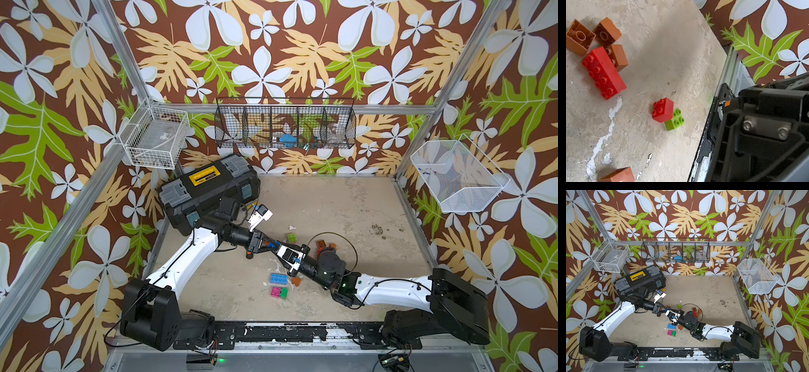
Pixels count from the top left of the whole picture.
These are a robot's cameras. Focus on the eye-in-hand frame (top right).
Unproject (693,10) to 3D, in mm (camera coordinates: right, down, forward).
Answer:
(19, -215, 635)

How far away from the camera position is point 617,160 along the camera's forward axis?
0.298 metres

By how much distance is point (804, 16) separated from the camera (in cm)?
64.2

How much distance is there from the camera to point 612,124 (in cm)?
31.2

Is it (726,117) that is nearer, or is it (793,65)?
(726,117)

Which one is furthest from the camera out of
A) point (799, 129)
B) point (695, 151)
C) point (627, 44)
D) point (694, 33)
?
point (694, 33)

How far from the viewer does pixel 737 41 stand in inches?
30.06

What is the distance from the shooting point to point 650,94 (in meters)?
0.391

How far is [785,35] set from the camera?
0.691 m

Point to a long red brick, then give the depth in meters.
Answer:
(604, 78), 0.297 meters

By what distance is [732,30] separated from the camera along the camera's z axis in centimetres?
74.6

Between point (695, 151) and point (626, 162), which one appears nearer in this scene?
point (626, 162)

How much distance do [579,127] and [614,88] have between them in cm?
6.6

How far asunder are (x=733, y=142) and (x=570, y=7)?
319 millimetres

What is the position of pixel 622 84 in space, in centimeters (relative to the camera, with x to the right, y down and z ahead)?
(-9.5, -0.7, 31.0)

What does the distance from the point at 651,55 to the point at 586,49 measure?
0.148m

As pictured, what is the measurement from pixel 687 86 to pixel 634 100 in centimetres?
16.3

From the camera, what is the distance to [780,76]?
0.779 m
